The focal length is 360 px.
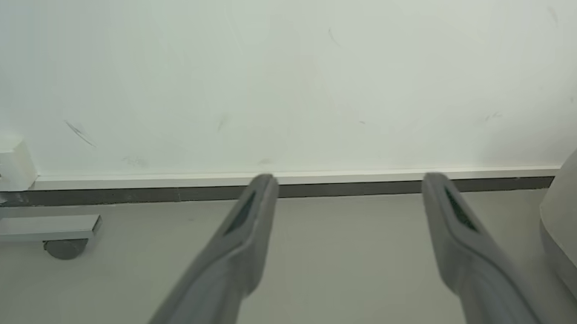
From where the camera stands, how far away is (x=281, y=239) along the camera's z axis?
2.448 feet

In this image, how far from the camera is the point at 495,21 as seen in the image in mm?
627

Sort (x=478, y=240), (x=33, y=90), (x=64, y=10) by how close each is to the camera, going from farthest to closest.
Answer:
(x=33, y=90) > (x=64, y=10) > (x=478, y=240)

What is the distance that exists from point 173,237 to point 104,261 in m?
0.122

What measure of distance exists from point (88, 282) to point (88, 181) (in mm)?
218

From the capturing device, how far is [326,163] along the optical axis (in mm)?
807

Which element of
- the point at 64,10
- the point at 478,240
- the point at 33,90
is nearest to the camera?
the point at 478,240

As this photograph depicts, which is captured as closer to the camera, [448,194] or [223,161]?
[448,194]

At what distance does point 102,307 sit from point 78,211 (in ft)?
0.853

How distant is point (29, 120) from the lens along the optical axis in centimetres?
72.6

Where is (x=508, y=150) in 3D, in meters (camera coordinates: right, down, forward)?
(0.528, -0.029, 0.804)

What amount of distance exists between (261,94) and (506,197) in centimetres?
65.5

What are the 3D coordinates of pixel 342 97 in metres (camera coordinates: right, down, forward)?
(0.108, -0.130, 0.714)

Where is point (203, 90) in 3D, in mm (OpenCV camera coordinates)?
(-156, -135, 698)

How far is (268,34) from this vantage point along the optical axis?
641 mm

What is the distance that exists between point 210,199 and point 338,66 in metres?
0.411

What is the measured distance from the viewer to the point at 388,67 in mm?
679

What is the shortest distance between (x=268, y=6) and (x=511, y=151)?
0.648 metres

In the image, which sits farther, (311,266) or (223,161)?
(223,161)

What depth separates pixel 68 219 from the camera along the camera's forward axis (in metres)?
0.690

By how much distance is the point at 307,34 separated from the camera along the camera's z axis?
2.104 feet

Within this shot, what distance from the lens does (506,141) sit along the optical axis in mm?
788
